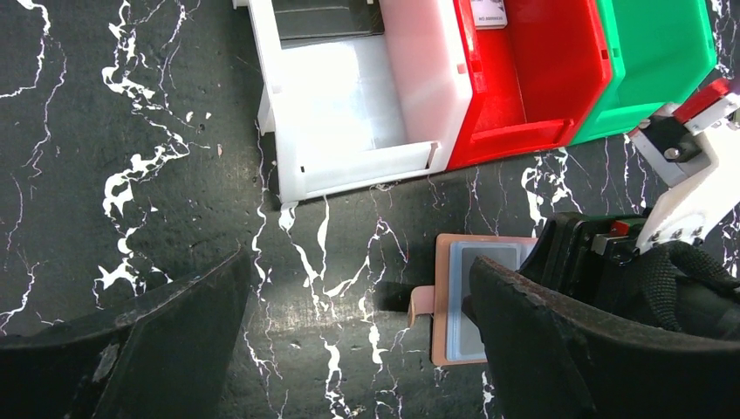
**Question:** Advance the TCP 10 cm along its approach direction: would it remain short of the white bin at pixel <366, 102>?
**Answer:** Yes

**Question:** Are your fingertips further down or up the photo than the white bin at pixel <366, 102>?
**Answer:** Down

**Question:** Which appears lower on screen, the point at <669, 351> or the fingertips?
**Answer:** The point at <669, 351>

